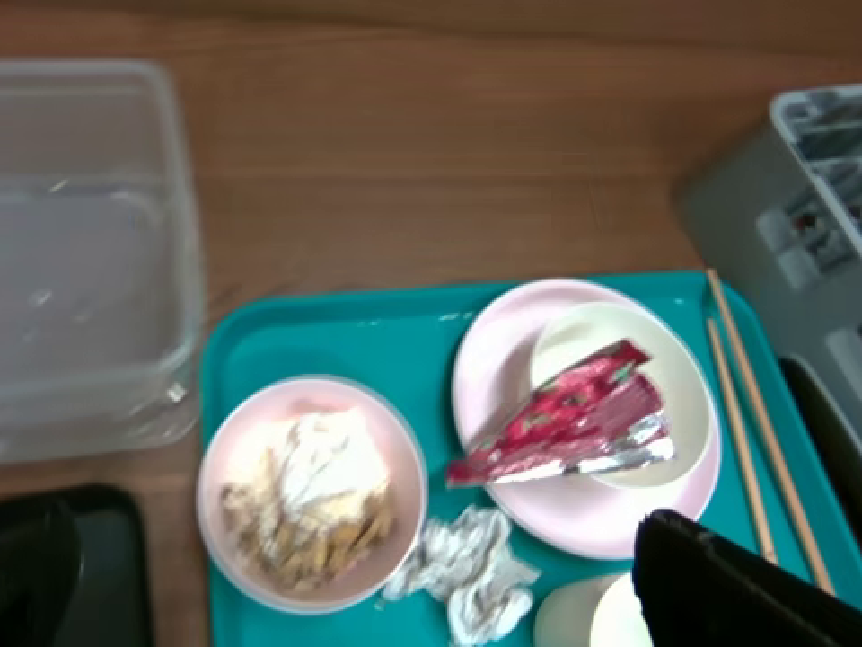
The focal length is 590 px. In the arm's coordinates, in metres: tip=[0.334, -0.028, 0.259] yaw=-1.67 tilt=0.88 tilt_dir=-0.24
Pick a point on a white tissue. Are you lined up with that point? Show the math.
White tissue: pixel (458, 565)
Spot straight below the gripper: (280, 563)
Gap right in the image ~ 0.098 m
Gap up in the image ~ 0.001 m
Image right, in the arm's axes = (cos(yaw), sin(yaw)) = (cos(-1.67), sin(-1.67)) = (-0.099, -0.995)
Image up, in the arm's axes = (-sin(yaw), cos(yaw)) = (0.995, -0.099)
Move = gap right * image right + gap up * image up = 0.098 * (-0.099, -0.995) + 0.001 * (0.995, -0.099) = (-0.009, -0.098) m
New position = tip + move = (0.334, -0.028) + (-0.009, -0.098) = (0.325, -0.126) m
Distance to move = sqrt((-0.009)**2 + (-0.098)**2) = 0.098 m
Lined up (within 0.02 m)? 0.098 >= 0.02, so no
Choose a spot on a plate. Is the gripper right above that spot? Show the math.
Plate: pixel (582, 514)
Spot straight below the gripper: (280, 563)
Gap right in the image ~ 0.190 m
Gap up in the image ~ 0.032 m
Image right, in the arm's axes = (cos(yaw), sin(yaw)) = (cos(-1.67), sin(-1.67)) = (-0.099, -0.995)
Image up, in the arm's axes = (-sin(yaw), cos(yaw)) = (0.995, -0.099)
Move = gap right * image right + gap up * image up = 0.190 * (-0.099, -0.995) + 0.032 * (0.995, -0.099) = (0.013, -0.192) m
New position = tip + move = (0.334, -0.028) + (0.013, -0.192) = (0.347, -0.220) m
Distance to move = sqrt(0.013**2 + (-0.192)**2) = 0.192 m
Lined up (within 0.02 m)? 0.192 >= 0.02, so no
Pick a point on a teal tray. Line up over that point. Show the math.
Teal tray: pixel (376, 338)
Spot straight below the gripper: (280, 563)
Gap right in the image ~ 0.057 m
Gap up in the image ~ 0.143 m
Image right, in the arm's axes = (cos(yaw), sin(yaw)) = (cos(-1.67), sin(-1.67)) = (-0.099, -0.995)
Image up, in the arm's axes = (-sin(yaw), cos(yaw)) = (0.995, -0.099)
Move = gap right * image right + gap up * image up = 0.057 * (-0.099, -0.995) + 0.143 * (0.995, -0.099) = (0.137, -0.071) m
New position = tip + move = (0.334, -0.028) + (0.137, -0.071) = (0.471, -0.099) m
Distance to move = sqrt(0.137**2 + (-0.071)**2) = 0.154 m
Lined up before the move (within 0.02 m)? 0.154 >= 0.02, so no
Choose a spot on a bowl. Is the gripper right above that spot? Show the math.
Bowl: pixel (307, 394)
Spot straight below the gripper: (280, 563)
Gap right in the image ~ 0.009 m
Gap up in the image ~ 0.090 m
Image right, in the arm's axes = (cos(yaw), sin(yaw)) = (cos(-1.67), sin(-1.67)) = (-0.099, -0.995)
Image up, in the arm's axes = (-sin(yaw), cos(yaw)) = (0.995, -0.099)
Move = gap right * image right + gap up * image up = 0.009 * (-0.099, -0.995) + 0.090 * (0.995, -0.099) = (0.089, -0.018) m
New position = tip + move = (0.334, -0.028) + (0.089, -0.018) = (0.423, -0.046) m
Distance to move = sqrt(0.089**2 + (-0.018)**2) = 0.091 m
Lined up (within 0.02 m)? 0.091 >= 0.02, so no
